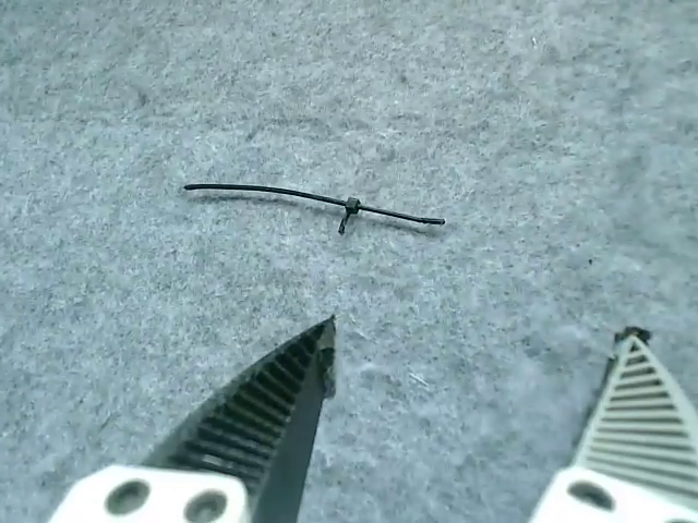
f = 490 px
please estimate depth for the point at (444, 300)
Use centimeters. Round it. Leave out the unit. 16
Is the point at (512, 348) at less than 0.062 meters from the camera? nope
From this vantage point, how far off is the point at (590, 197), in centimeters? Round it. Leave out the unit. 16
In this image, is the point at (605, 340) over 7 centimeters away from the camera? yep
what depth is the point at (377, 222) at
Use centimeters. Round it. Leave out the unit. 18
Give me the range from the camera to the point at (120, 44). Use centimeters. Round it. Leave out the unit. 26
